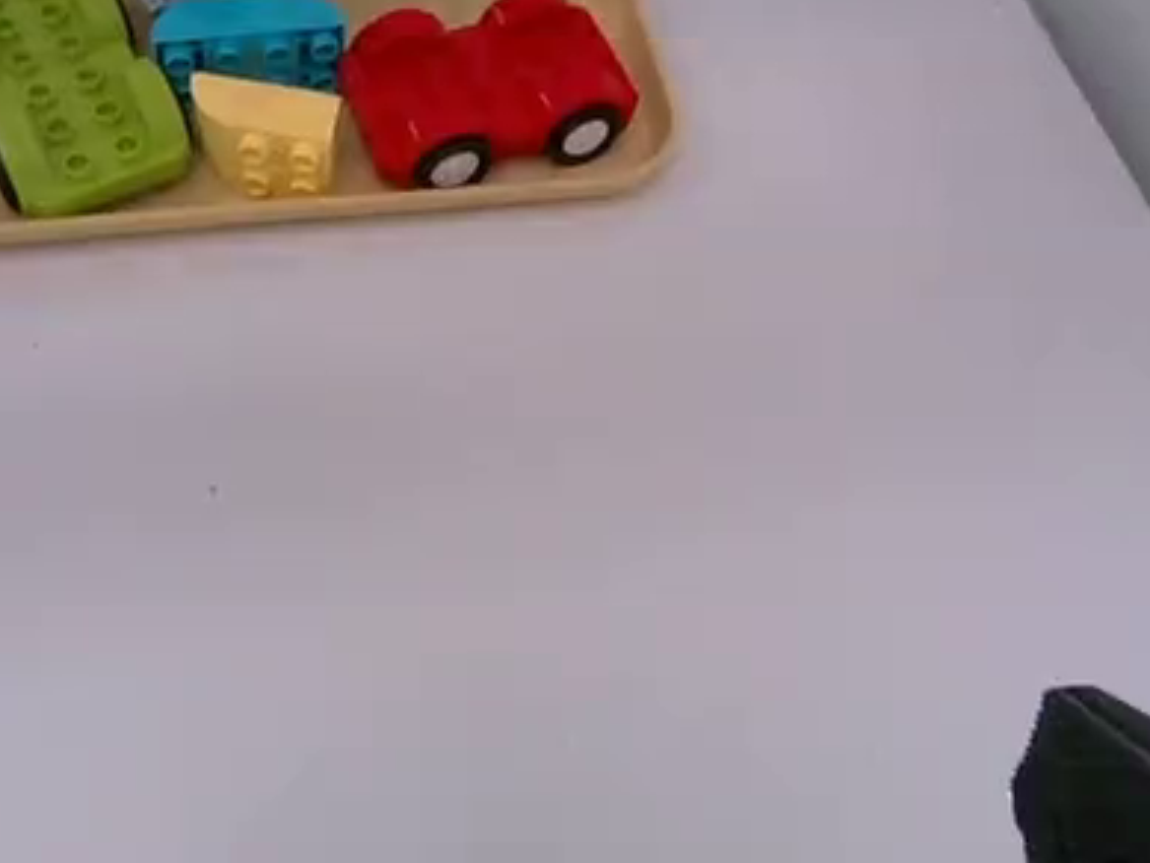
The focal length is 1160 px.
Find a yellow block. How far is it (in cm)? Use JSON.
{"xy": [267, 131], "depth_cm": 35.8}
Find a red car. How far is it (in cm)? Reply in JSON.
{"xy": [515, 84], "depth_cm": 38.6}
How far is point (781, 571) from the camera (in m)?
0.338
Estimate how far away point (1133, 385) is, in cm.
38.7
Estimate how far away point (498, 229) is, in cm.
39.1
